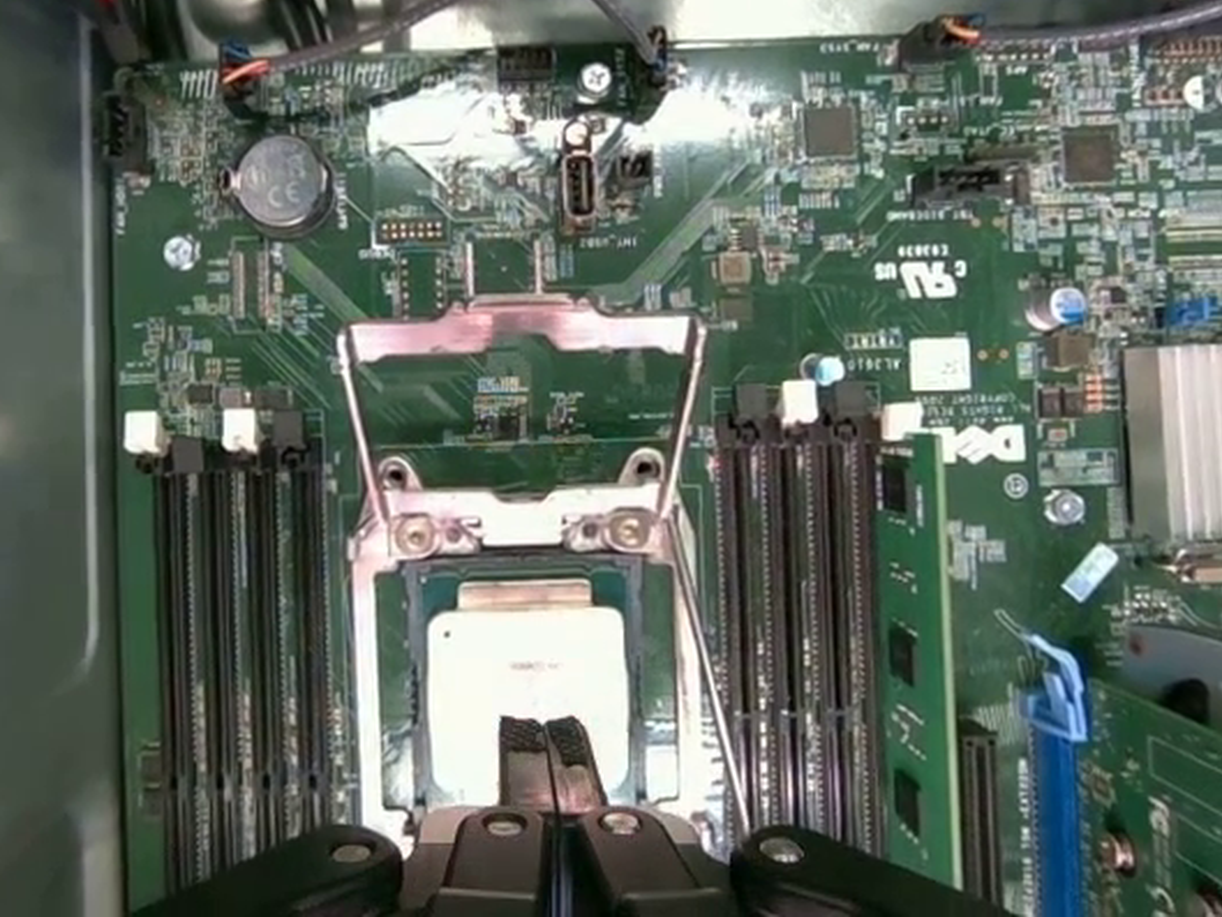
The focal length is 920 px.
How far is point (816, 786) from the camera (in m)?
0.198
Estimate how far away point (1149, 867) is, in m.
0.169
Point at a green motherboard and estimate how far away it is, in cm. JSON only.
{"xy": [622, 271], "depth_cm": 20.4}
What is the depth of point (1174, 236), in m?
0.203
